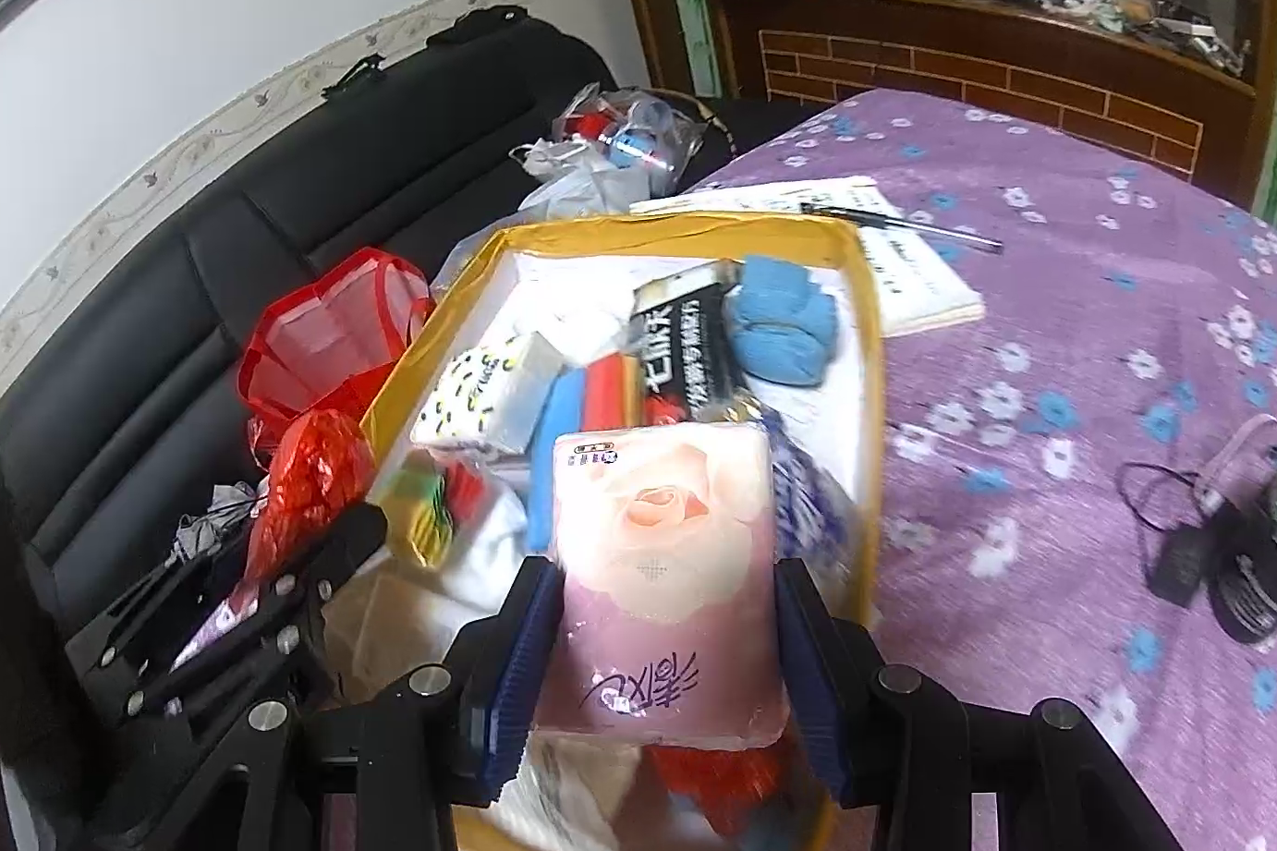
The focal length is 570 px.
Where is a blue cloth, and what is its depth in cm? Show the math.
Pixel: (779, 326)
Edge pixels: (767, 383), (795, 264)
Span in pixels = sqrt((795 - 767)**2 + (383 - 264)**2) = 122 px
Real span ~ 5.8 cm
Depth = focal length * real span / span in pixels = 570 * 5.8 / 122 = 27.1 cm
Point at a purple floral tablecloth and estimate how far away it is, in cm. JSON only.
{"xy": [1061, 308], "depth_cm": 27.9}
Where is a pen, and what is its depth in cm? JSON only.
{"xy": [943, 233], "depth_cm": 33.8}
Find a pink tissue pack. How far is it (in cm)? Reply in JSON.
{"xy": [668, 557], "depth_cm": 12.0}
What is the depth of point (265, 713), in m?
0.062
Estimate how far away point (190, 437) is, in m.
0.749
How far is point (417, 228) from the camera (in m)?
0.990
